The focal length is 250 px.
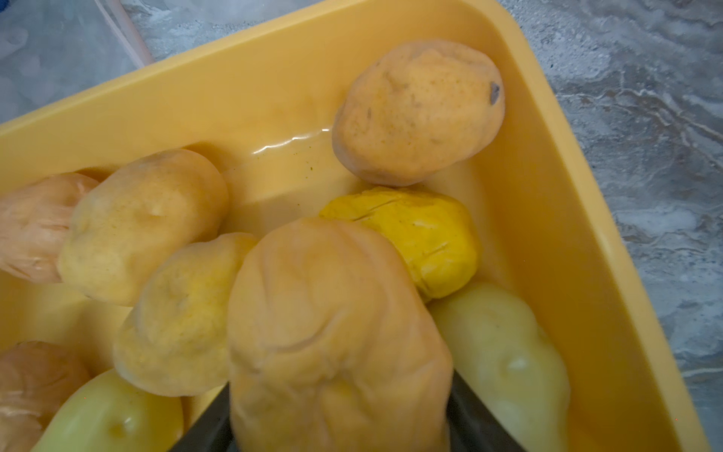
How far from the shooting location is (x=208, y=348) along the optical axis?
0.12m

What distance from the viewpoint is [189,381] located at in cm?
11.9

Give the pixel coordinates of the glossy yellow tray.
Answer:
(567, 235)

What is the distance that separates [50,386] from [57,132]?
0.14 metres

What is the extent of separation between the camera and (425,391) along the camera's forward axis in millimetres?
65

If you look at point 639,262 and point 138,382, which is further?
point 639,262

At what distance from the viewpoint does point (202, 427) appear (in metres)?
0.06

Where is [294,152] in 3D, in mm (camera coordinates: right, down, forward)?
(-40, -50, 192)

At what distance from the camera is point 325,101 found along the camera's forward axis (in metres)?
0.17

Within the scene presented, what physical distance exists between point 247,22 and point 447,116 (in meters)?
0.22

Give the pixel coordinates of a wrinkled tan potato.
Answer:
(332,332)

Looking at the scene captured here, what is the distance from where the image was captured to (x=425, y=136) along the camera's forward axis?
10.4 cm

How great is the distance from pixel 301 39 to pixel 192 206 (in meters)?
0.10

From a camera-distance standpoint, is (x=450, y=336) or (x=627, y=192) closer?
(x=450, y=336)

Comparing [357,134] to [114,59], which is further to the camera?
[114,59]

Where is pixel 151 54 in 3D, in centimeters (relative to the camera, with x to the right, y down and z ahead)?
(-18.6, -15.0, 24.1)

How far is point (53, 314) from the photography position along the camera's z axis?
199mm

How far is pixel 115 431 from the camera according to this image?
130mm

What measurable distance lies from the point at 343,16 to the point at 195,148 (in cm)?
12.8
